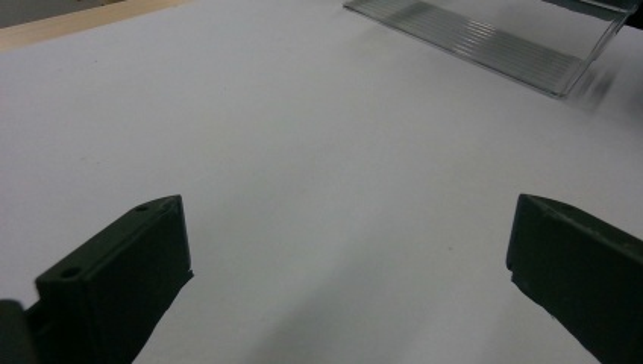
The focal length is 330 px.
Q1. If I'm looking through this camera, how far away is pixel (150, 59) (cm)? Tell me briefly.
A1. The camera sees pixel (150, 59) at a depth of 27.6 cm.

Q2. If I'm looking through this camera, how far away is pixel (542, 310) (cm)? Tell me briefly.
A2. The camera sees pixel (542, 310) at a depth of 16.1 cm.

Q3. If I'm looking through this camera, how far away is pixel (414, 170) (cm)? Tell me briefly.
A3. The camera sees pixel (414, 170) at a depth of 21.7 cm.

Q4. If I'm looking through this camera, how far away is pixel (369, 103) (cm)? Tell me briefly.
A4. The camera sees pixel (369, 103) at a depth of 26.2 cm.

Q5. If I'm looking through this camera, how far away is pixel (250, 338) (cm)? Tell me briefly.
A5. The camera sees pixel (250, 338) at a depth of 14.1 cm.

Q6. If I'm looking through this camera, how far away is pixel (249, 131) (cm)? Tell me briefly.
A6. The camera sees pixel (249, 131) at a depth of 22.8 cm.

